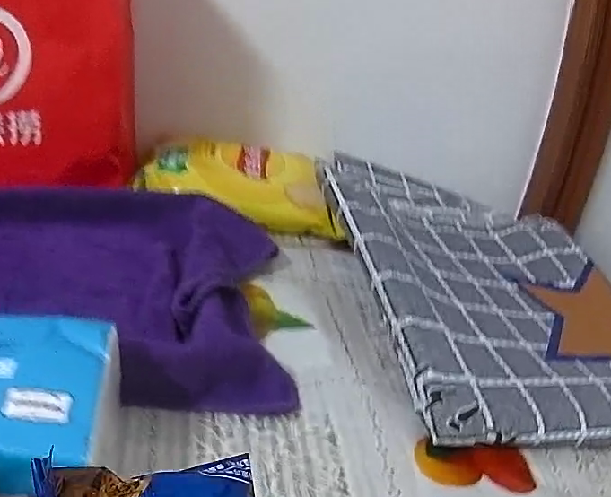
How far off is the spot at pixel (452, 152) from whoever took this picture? About 60.5 centimetres.
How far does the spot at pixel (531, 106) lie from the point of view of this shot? About 58.8 centimetres.
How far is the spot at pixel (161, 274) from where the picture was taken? About 37.7 centimetres.
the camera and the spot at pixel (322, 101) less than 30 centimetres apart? No.
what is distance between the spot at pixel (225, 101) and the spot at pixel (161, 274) About 23.2 centimetres.
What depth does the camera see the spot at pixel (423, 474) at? About 27.0 centimetres.
